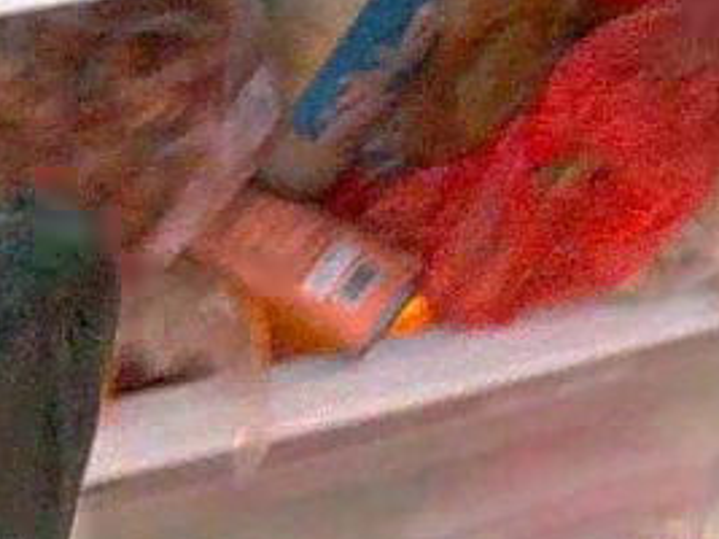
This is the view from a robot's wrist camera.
Q: Find the real distance, not the image one, between the spot at column 305, row 268 and the red bag at pixel column 623, row 144. Measure in centimeters. Roughly is fine. Spell it out.
A: fourteen centimetres
Q: depth of the red bag at pixel column 623, row 144
Measure in centimeters. Roughly is fine. Spell it out.
A: forty-four centimetres
Q: How far from the camera would you say the spot at column 103, row 203 is? Measure in centimeters. Roughly is fine. Spell it out.
A: thirty-eight centimetres
Q: What depth would a depth sensor at the camera report for the spot at column 661, row 189? Measure in centimeters. Roughly is fine. Spell it out.
A: forty-three centimetres
Q: is the spot at column 265, row 249 closer than 100 centimetres to the camera
A: yes
Q: Measure how far the spot at column 265, row 249 and the spot at column 103, row 203 are from each other. Measure in centimeters. Roughly is fine. Spell it out.
A: seven centimetres
Q: I want to know how far the spot at column 593, row 335 is from the camera. Measure in centimeters. Roughly is fine. Spell it out.
A: forty-five centimetres
Q: Please determine how far apart the spot at column 615, row 330 and the spot at column 294, row 346 are. Measure in centimeters. Roughly is fine. Spell it out.
A: thirteen centimetres
